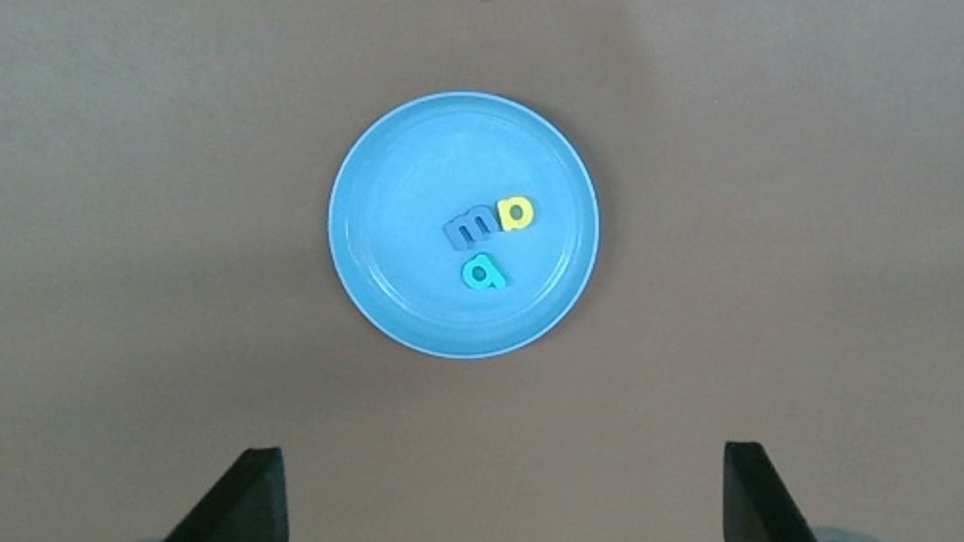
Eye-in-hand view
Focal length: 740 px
The blue plate at (x=461, y=207) width? (in inches) Just the number. -> 7.7
